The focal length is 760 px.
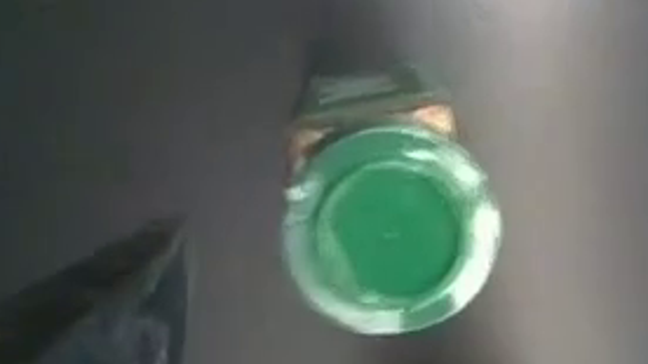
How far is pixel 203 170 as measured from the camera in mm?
265

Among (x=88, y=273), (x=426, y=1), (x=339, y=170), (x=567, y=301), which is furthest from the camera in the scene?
(x=567, y=301)

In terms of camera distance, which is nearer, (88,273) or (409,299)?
(88,273)

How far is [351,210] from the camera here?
153 mm

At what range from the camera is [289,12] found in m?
0.25

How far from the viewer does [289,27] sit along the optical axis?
253mm

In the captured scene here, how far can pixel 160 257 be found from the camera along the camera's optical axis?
0.09 m

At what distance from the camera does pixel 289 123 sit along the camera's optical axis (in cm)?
26.0

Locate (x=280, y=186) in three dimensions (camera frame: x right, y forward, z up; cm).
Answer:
(-1.5, 26.6, -0.1)

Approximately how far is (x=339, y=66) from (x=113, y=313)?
0.18 metres

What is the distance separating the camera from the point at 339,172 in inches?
5.97

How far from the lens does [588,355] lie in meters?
0.28

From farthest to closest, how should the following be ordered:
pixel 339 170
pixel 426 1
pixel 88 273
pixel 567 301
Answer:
1. pixel 567 301
2. pixel 426 1
3. pixel 339 170
4. pixel 88 273

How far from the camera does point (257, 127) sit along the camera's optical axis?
261 mm

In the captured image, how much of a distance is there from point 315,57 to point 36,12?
0.09 metres

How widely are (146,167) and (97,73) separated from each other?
3.6 cm

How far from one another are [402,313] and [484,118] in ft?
0.39

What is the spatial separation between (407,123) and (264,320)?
0.456ft

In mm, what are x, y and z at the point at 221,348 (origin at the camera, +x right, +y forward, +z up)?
(-36, 281, -59)

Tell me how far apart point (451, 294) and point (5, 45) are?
0.18 meters

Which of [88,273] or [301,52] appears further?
[301,52]

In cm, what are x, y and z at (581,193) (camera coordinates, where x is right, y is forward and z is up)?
(9.0, 26.4, -0.4)

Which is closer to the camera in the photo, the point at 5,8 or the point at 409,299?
the point at 409,299
